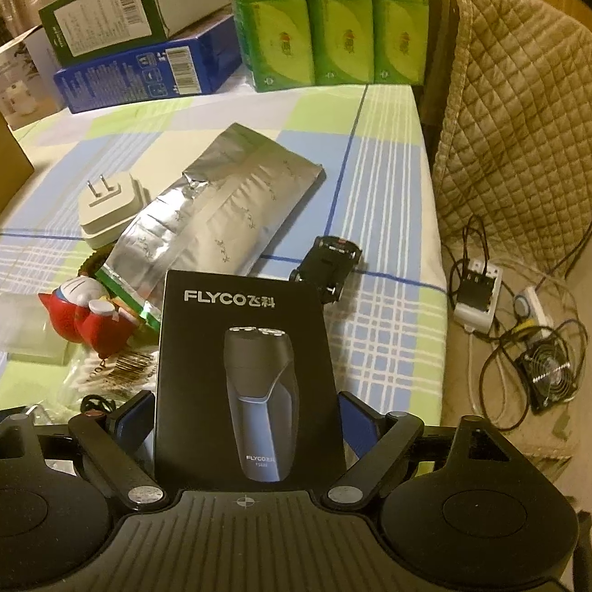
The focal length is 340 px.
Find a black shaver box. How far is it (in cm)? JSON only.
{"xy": [247, 410], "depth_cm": 11.4}
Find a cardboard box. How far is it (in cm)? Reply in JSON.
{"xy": [199, 60], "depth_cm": 33.9}
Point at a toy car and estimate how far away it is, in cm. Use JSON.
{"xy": [330, 260], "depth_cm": 20.7}
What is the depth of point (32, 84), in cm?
41.5
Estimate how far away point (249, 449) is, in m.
0.108
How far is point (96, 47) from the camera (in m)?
0.334
